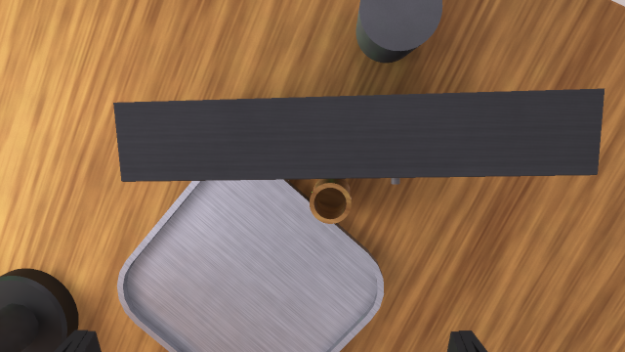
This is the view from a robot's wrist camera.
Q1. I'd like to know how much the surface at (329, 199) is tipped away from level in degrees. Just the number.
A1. 0

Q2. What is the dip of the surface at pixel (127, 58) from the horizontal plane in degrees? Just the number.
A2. 0

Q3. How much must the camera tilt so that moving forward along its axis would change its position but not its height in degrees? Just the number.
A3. 79

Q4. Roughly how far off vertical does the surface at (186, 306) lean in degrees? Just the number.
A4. 90

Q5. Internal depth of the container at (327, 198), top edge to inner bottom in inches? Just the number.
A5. 1.3

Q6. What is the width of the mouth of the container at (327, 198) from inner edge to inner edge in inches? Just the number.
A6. 1.0

